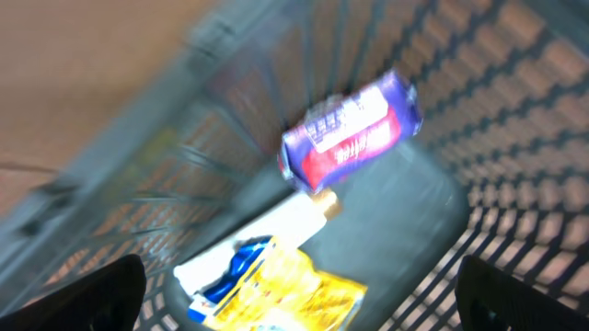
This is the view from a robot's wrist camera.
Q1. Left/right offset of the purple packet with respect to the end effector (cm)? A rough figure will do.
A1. The horizontal offset in the image from the tool tip to the purple packet is 4 cm to the right.

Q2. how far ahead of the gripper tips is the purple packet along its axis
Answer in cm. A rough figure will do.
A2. The along-axis distance from the fingertips to the purple packet works out to 17 cm.

